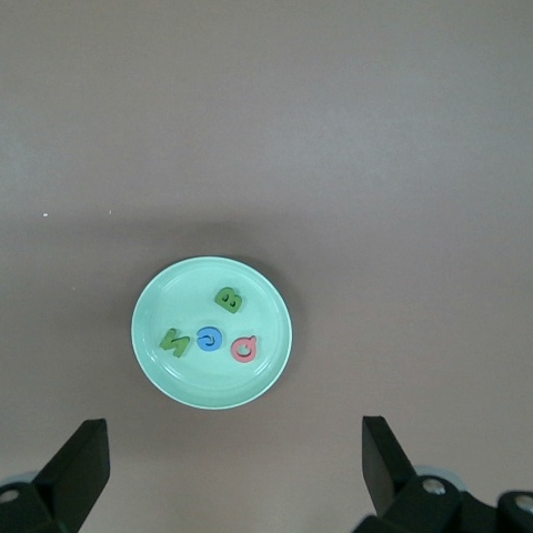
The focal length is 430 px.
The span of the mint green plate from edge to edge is 0.196 metres.
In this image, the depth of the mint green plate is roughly 0.559 metres.
